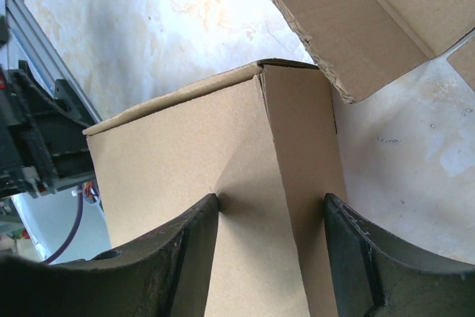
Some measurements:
The lateral move that lines the hand up with the box at 231,138 is 0.02 metres left.
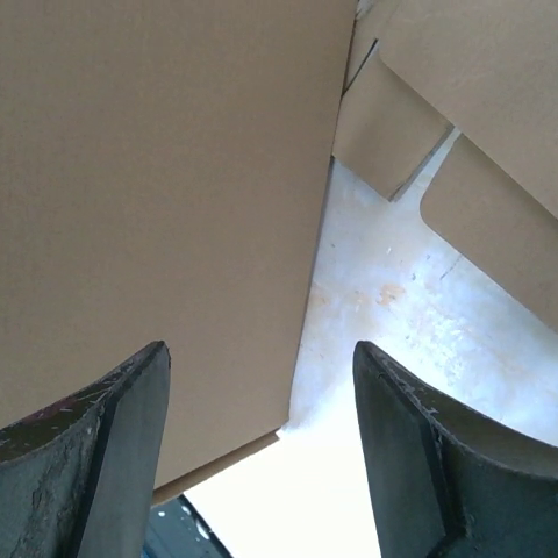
The lateral move that lines the hand up with the box at 57,156 is 0.06 metres left.
